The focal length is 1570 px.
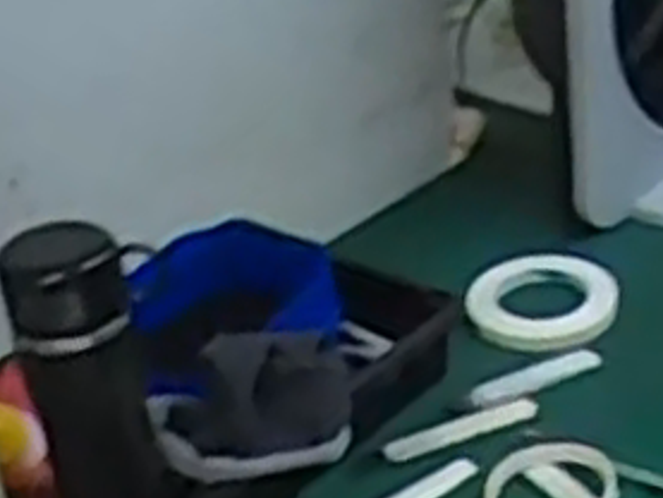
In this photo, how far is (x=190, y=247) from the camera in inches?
49.20

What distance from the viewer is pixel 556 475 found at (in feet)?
3.54

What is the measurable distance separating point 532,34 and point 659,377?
13.93 inches

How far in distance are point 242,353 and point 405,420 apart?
0.19 m

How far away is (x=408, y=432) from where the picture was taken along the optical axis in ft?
3.84

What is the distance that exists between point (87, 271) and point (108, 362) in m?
0.06

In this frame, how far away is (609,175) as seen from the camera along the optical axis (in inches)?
55.99

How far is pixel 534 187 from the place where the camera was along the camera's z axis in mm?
1437

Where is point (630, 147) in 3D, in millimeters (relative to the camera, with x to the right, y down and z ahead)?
(269, -92, 1400)

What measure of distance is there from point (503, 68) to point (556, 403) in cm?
62.0

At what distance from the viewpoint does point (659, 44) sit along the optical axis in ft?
4.46

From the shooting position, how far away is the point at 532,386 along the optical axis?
1195 mm

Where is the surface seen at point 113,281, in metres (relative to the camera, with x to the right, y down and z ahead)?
(-0.126, 0.019, 0.947)

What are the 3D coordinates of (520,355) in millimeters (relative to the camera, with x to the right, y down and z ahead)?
(148, 84, 1228)

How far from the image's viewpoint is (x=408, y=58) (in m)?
1.54

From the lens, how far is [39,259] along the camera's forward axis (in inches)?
36.90

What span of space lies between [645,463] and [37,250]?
44.1 centimetres
